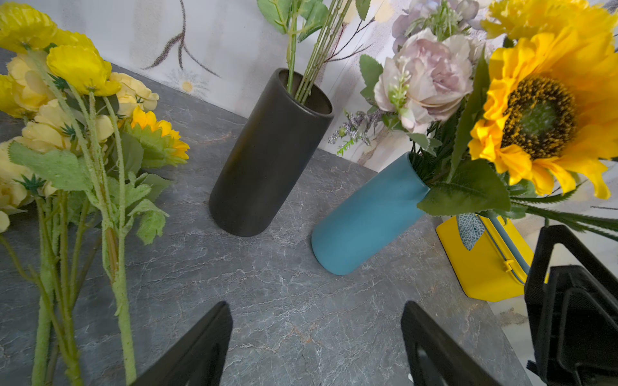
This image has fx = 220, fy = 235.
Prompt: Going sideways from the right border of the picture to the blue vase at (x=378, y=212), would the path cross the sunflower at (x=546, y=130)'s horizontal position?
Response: yes

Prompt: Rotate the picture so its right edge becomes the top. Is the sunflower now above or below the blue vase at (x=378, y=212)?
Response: above

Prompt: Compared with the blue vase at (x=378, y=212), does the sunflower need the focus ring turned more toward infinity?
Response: no

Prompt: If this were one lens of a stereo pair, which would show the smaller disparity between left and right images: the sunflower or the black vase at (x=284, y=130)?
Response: the black vase

